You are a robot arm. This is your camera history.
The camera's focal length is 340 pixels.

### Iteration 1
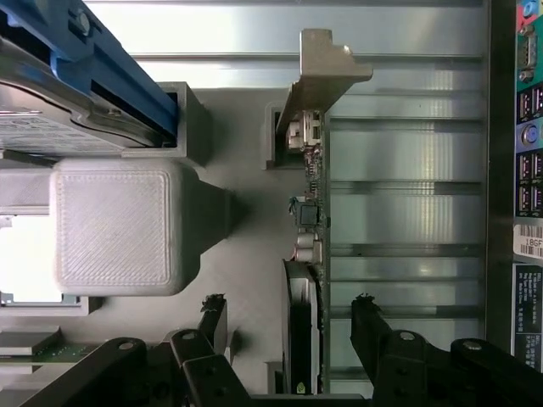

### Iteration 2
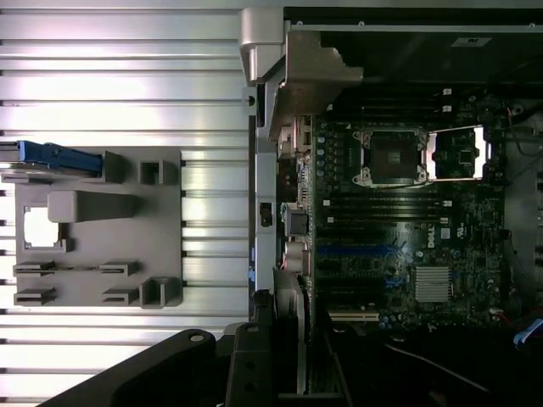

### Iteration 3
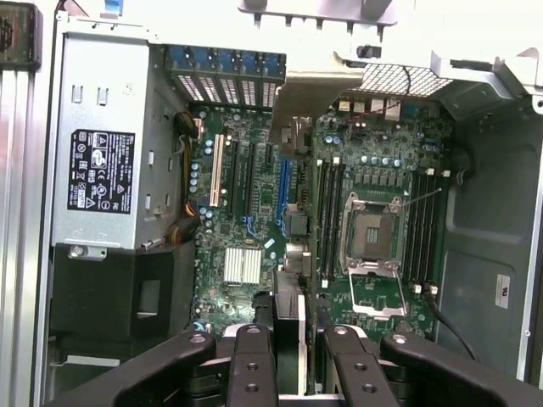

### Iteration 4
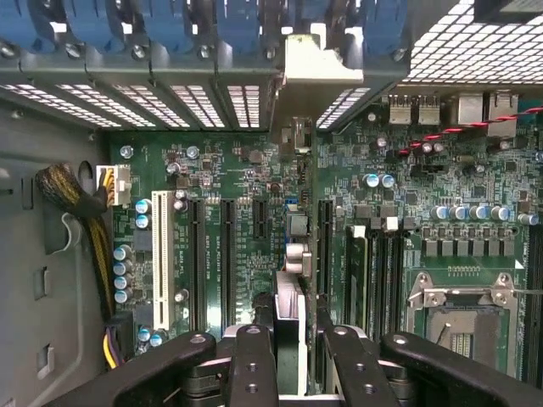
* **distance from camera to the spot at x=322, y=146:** 214 millimetres
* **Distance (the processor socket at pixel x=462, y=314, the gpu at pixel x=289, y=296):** 154 millimetres
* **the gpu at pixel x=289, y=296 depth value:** 131 millimetres
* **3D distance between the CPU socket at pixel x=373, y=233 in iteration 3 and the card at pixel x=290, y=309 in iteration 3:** 313 millimetres
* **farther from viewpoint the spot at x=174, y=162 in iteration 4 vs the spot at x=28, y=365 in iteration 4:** the spot at x=174, y=162 in iteration 4
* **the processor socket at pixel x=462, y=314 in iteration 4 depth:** 220 millimetres
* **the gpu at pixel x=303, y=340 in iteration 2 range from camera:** 123 millimetres
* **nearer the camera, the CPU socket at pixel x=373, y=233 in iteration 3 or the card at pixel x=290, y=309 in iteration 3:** the card
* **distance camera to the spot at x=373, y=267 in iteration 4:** 217 millimetres
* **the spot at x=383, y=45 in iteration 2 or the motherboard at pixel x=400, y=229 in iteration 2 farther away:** the motherboard at pixel x=400, y=229 in iteration 2
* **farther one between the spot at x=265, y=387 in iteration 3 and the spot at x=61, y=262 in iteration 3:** the spot at x=61, y=262 in iteration 3
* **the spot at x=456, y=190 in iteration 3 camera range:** 406 millimetres
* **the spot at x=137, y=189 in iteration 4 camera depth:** 212 millimetres
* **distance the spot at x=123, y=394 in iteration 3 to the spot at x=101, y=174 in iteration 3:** 222 millimetres
